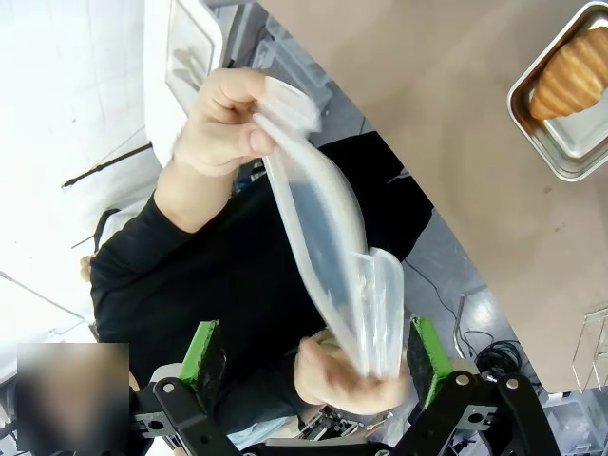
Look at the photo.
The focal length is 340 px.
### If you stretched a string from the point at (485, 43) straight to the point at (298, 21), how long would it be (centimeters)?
36 cm.

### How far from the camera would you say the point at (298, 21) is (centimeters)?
56 cm.

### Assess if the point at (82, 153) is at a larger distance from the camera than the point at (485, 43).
Yes.

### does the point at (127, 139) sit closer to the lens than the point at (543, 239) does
No.

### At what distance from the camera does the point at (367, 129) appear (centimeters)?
179 cm.

